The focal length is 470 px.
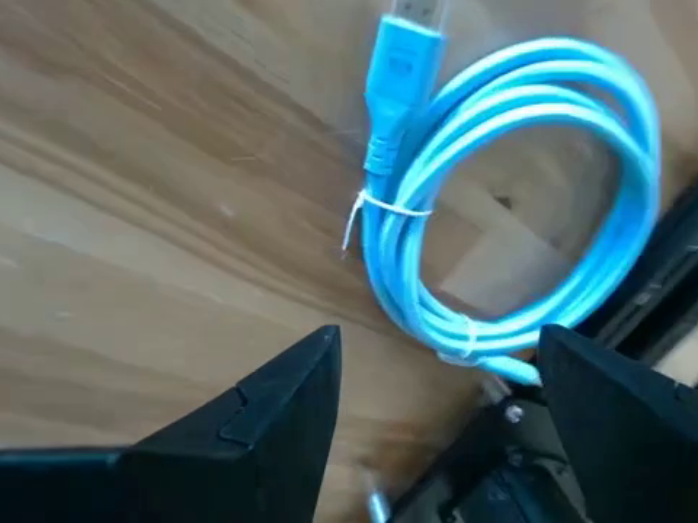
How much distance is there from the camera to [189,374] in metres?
0.198

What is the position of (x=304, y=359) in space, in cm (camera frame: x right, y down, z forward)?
(-0.8, 1.7, 8.5)

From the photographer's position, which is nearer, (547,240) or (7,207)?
(7,207)

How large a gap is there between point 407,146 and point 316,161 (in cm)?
3.2

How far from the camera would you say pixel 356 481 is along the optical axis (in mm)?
277

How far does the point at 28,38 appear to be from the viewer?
0.413ft

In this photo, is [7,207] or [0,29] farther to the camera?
[7,207]

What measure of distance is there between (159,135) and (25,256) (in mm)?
56

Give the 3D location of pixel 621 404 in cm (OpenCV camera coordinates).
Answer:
(4.3, 2.3, 6.9)

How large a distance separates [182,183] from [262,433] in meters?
0.113

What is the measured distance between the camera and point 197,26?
13.3 cm

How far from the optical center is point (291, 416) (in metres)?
0.071

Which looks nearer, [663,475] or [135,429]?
[663,475]

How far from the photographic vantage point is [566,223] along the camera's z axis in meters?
0.213

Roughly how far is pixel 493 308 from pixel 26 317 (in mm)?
190

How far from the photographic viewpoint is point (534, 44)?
15.1cm

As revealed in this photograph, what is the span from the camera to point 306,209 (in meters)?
0.173
